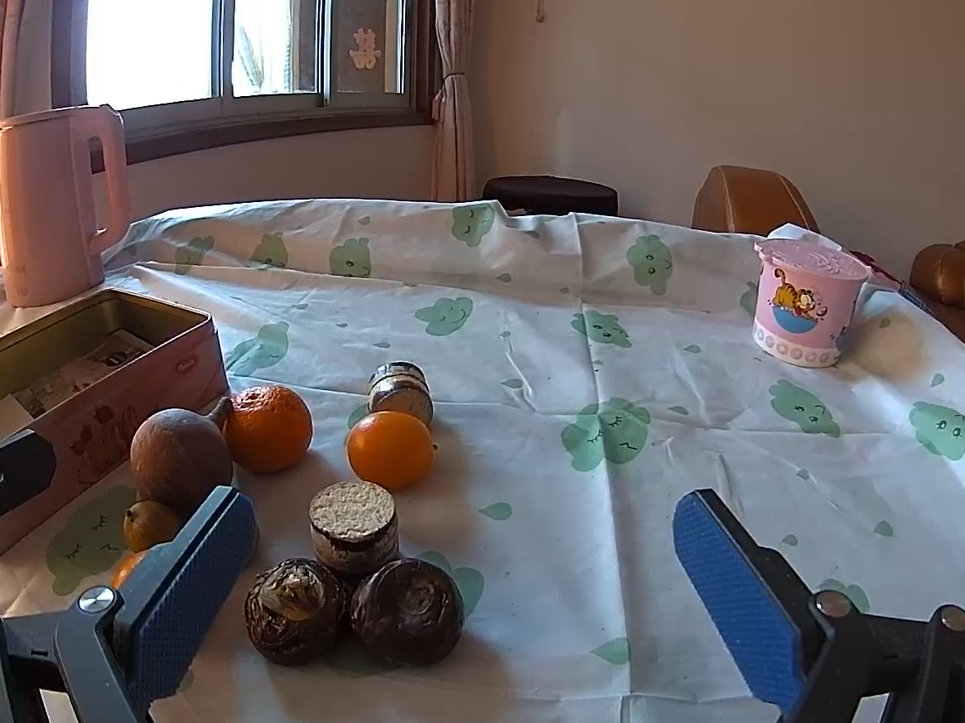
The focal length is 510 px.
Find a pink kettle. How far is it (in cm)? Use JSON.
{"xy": [53, 247], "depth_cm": 41.4}
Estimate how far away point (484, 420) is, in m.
0.28
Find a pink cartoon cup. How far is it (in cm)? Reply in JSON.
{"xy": [808, 284], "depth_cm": 31.7}
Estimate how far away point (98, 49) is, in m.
0.94
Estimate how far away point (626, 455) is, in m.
0.25
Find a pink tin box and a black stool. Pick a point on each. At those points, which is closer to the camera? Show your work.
Pink tin box: pixel (90, 430), depth: about 20.3 cm
Black stool: pixel (541, 194), depth: about 204.9 cm
Compare the depths: 20.3 < 204.9
Answer: pink tin box
